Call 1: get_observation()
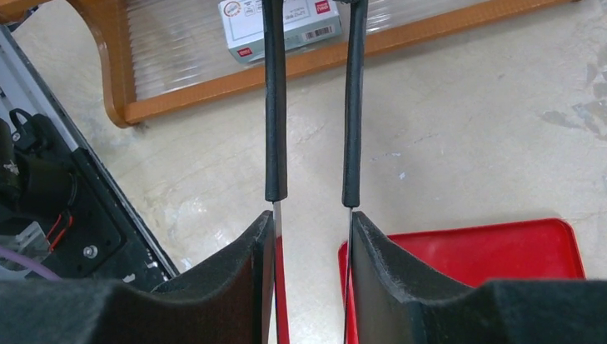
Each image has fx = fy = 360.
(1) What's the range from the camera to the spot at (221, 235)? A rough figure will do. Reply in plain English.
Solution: From the lens, the spot at (221, 235) is about 0.37 m away.
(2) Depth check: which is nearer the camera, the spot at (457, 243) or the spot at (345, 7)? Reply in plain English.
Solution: Of the spot at (345, 7) and the spot at (457, 243), the one nearer the lens is the spot at (457, 243).
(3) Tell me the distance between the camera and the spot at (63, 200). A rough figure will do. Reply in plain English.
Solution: The spot at (63, 200) appears at a camera distance of 0.38 m.
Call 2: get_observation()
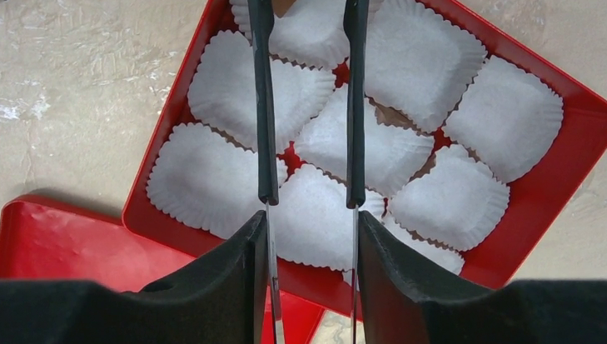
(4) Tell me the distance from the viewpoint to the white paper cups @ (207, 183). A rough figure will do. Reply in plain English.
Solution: The camera depth at the white paper cups @ (207, 183) is 0.27 m.
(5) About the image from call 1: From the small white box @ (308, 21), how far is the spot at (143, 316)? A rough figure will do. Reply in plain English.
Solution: The spot at (143, 316) lies at a distance from the small white box @ (308, 21) of about 0.34 m.
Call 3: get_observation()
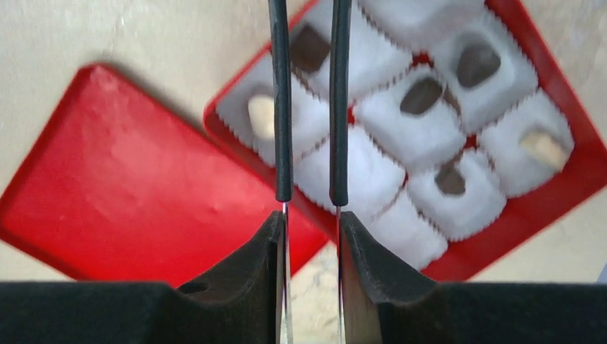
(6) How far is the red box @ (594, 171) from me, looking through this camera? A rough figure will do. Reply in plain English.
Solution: The estimated depth of the red box @ (594, 171) from the camera is 0.27 m.
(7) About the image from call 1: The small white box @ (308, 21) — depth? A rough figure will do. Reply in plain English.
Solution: The distance from the camera to the small white box @ (308, 21) comes out to 0.34 m.
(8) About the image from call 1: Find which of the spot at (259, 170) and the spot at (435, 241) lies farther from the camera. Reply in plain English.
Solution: Of the spot at (259, 170) and the spot at (435, 241), the camera is farther from the spot at (259, 170).
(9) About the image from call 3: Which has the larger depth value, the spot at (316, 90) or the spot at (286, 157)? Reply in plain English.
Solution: Between the spot at (286, 157) and the spot at (316, 90), the one that lies farther from the camera is the spot at (316, 90).
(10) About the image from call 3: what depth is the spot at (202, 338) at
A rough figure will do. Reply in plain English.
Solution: Measured from the camera, the spot at (202, 338) is 0.05 m away.
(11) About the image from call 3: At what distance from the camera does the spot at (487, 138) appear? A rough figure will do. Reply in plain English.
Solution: In camera coordinates, the spot at (487, 138) has a depth of 0.30 m.
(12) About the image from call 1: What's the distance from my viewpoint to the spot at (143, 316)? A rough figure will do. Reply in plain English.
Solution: Looking through the camera, the spot at (143, 316) is about 0.04 m away.
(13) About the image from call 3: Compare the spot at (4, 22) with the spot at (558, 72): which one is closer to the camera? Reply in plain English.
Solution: Between the spot at (4, 22) and the spot at (558, 72), the one more in the foreground is the spot at (558, 72).
